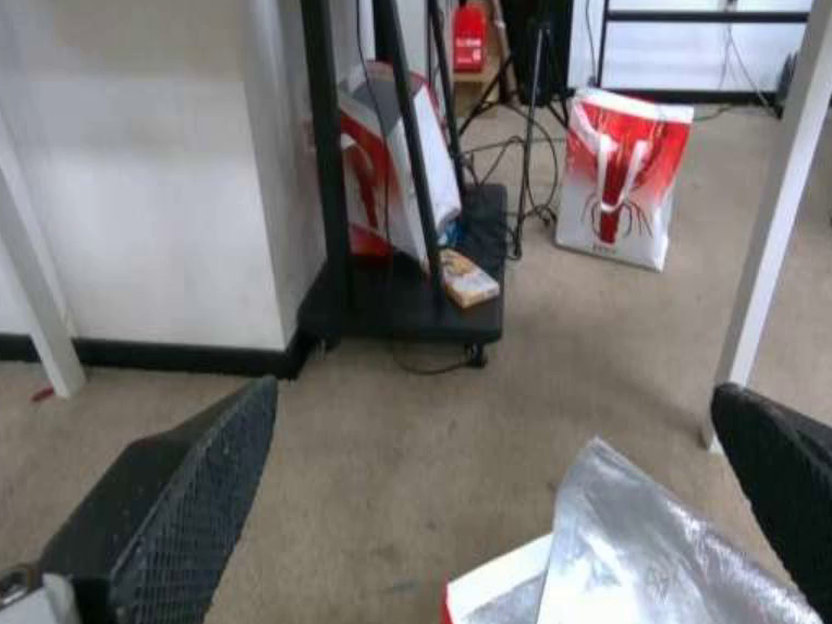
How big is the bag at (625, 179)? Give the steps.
Real size: about 26.0 cm
Opposite edges: (565, 168), (672, 188)
Apparent size = sqrt((672 - 565)^2 + (188 - 168)^2) = 109 px
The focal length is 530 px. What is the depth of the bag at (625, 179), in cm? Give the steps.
Depth = focal length * real size / apparent size = 530 * 26.0 / 109 = 126.4 cm
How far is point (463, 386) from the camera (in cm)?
102.8
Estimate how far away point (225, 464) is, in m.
0.094
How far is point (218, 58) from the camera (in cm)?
80.8
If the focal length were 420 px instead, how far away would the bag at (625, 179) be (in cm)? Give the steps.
Depth = focal length * real size / apparent size = 420 * 26.0 / 109 = 100.2 cm
